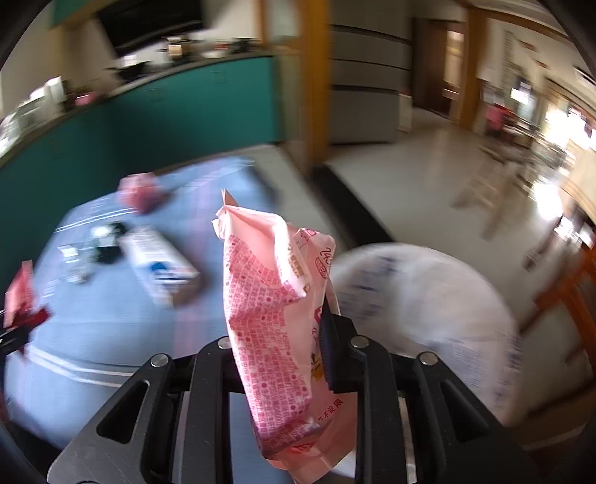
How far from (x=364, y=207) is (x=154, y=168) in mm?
1595

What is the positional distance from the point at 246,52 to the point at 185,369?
1.919 meters

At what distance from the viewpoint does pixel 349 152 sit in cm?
166.1

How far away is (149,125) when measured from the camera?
128.4 centimetres

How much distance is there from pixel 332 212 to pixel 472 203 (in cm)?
101.9

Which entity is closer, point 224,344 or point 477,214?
point 224,344

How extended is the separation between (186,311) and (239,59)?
5.504ft

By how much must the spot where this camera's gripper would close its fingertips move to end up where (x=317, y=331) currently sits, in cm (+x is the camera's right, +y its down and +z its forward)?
(0.8, 0.0, -4.2)

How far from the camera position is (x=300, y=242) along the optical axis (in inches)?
3.88

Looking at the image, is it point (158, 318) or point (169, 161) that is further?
point (169, 161)

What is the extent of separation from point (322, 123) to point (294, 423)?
1.459 meters

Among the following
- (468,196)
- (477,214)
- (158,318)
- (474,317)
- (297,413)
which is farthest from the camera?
(468,196)

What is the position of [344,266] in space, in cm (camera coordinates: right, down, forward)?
(5.8, 2.9, 26.5)

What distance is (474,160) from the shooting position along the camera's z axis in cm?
173.2

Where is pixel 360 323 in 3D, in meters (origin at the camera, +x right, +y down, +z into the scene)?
(0.098, 0.123, 0.319)

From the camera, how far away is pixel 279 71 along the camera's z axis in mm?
1226

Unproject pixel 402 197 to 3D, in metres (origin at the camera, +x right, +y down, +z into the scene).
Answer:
(0.627, -0.257, 1.222)

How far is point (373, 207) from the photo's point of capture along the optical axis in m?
1.157

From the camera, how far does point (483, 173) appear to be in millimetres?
1526

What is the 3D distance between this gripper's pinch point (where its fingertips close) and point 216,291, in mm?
133

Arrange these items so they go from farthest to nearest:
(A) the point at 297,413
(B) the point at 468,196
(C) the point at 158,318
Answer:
(B) the point at 468,196 → (C) the point at 158,318 → (A) the point at 297,413

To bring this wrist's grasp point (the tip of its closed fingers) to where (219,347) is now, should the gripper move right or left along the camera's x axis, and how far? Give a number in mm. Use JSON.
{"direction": "left", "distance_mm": 29}

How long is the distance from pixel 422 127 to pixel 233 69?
2.421 meters

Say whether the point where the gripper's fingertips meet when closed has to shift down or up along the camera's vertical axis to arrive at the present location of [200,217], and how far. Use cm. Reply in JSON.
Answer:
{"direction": "up", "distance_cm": 7.1}

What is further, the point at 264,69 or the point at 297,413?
the point at 264,69

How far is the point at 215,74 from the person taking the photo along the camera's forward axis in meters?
1.215

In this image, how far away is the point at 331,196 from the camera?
1207 millimetres
